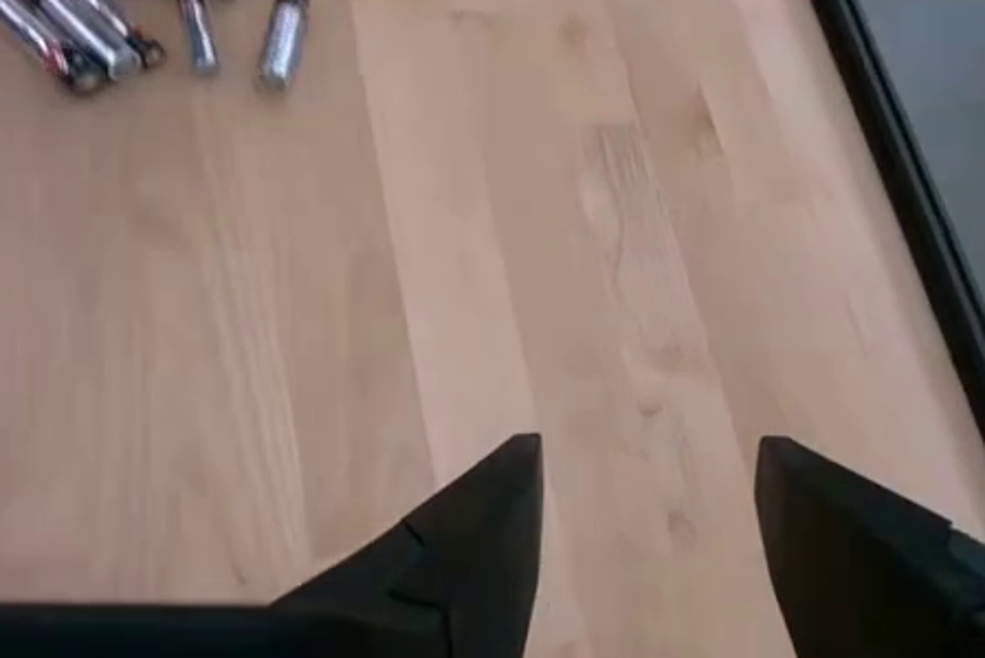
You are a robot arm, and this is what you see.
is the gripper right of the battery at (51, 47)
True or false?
True.
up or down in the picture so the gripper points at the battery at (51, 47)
Up.
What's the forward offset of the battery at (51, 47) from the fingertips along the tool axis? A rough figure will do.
191 mm.
